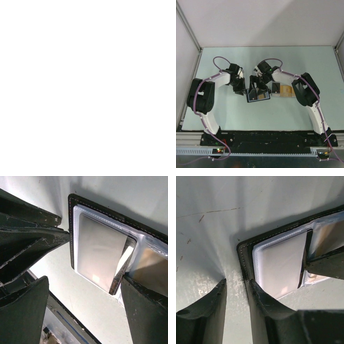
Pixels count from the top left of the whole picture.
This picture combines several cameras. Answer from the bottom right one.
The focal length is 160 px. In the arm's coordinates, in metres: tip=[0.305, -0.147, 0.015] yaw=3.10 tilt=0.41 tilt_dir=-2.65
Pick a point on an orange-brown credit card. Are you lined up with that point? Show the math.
Orange-brown credit card: at (336, 233)
Where the gripper would land: (234, 278)
Offset right in the image: about 0.103 m
Offset up in the image: about 0.036 m
Image right, in the arm's axes = (cos(yaw), sin(yaw)) = (cos(3.10), sin(3.10)) = (-0.999, 0.042)
Image up, in the arm's axes = (-sin(yaw), cos(yaw)) = (-0.042, -0.999)
Move = offset right * image right + offset up * image up = 0.103 * (-0.999, 0.042) + 0.036 * (-0.042, -0.999) = (-0.104, -0.032) m
Target = tip + move = (0.305, -0.147) + (-0.104, -0.032) = (0.201, -0.179) m
Length of the move = sqrt((-0.104)^2 + (-0.032)^2) = 0.109 m
Lined up (within 0.02 m)? 0.109 >= 0.02, so no
